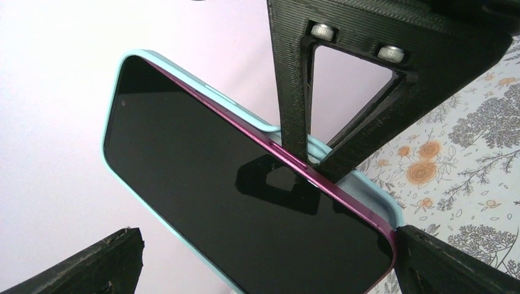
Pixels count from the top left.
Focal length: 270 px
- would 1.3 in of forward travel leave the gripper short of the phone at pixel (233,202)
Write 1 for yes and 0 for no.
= 0
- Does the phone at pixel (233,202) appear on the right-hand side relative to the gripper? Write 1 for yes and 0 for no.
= 0
